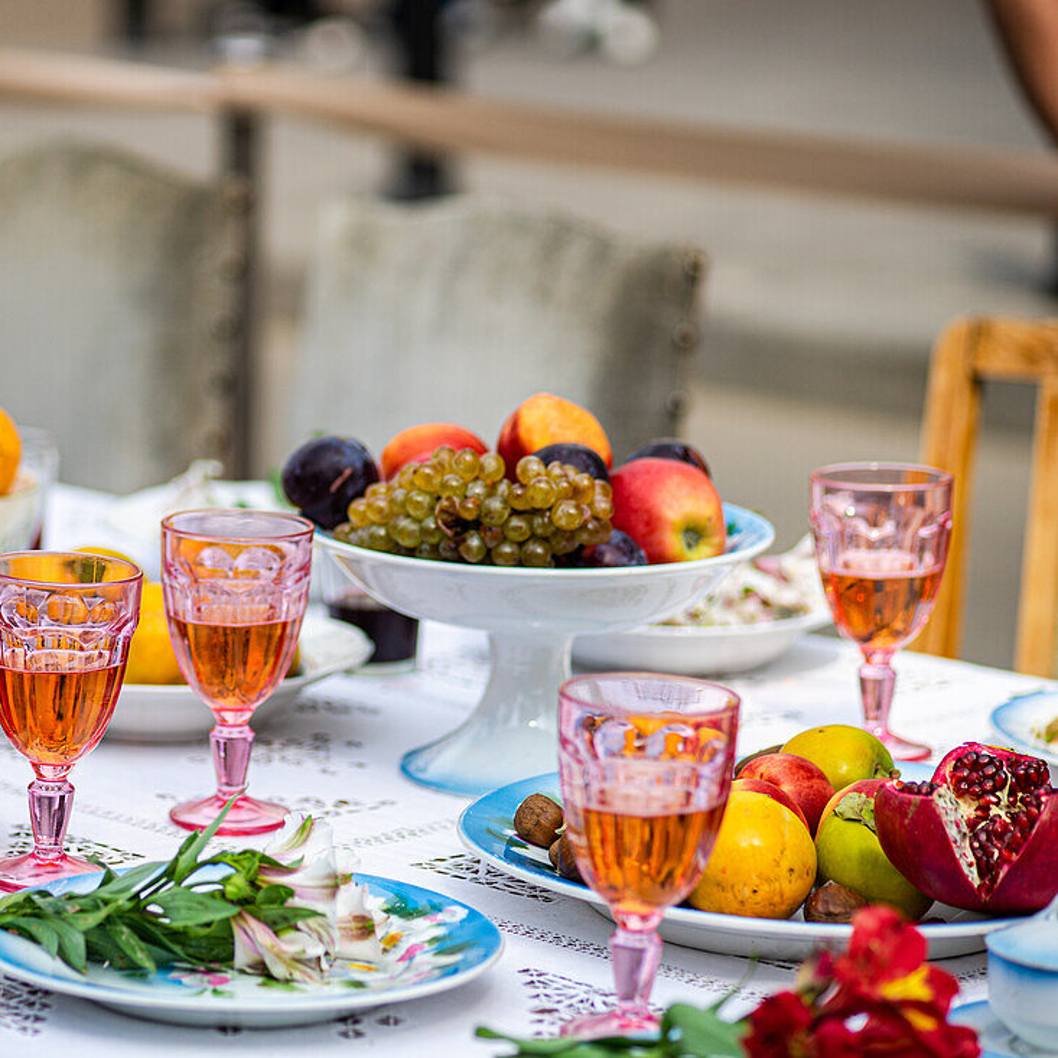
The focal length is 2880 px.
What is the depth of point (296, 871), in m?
1.24
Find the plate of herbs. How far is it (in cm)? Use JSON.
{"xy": [237, 936], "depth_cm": 123.2}
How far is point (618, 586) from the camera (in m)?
1.48
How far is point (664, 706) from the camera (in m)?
1.21
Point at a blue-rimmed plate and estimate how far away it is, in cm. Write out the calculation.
Pixel: (692, 921)
Edges: (458, 832), (977, 950)
Span in the image = √((977 − 458)² + (950 − 832)²) = 532 px
True span ≈ 24.2 cm
Depth = focal length × true span ÷ span in the image = 2880 × 24.2 ÷ 532 = 131.0 cm
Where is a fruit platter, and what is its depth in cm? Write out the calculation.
Pixel: (520, 556)
Edges: (325, 552), (768, 541)
Span in the image = √((768 − 325)² + (552 − 541)²) = 443 px
True span ≈ 23.3 cm
Depth = focal length × true span ÷ span in the image = 2880 × 23.3 ÷ 443 = 151.5 cm
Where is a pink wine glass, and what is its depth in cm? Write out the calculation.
Pixel: (643, 809)
Edges: (624, 1035), (651, 676)
Span in the image = √((651 − 624)² + (1035 − 676)²) = 360 px
True span ≈ 14.8 cm
Depth = focal length × true span ÷ span in the image = 2880 × 14.8 ÷ 360 = 118.4 cm
